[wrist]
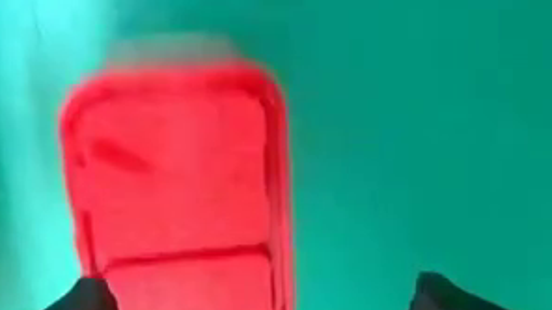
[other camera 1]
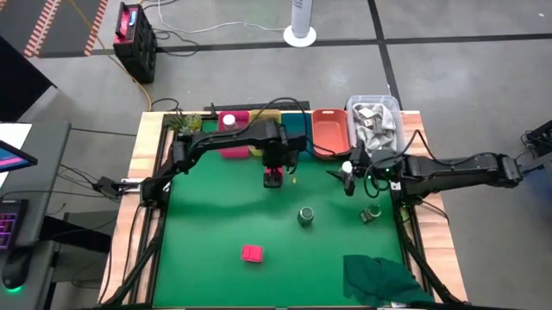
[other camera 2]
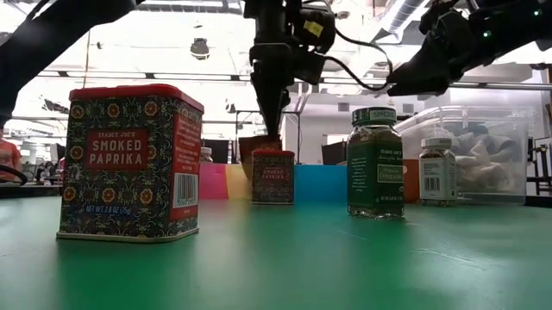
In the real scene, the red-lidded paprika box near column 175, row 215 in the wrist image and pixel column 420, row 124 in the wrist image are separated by 11.8 cm, point to point.
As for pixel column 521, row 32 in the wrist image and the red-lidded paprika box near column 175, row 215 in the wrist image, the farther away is pixel column 521, row 32 in the wrist image.
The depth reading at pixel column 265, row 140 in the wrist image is 13.0 cm.
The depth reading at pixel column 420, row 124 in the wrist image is 22.1 cm.
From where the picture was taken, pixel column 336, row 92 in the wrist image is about 21.2 cm away.
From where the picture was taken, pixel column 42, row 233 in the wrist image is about 20.5 cm away.
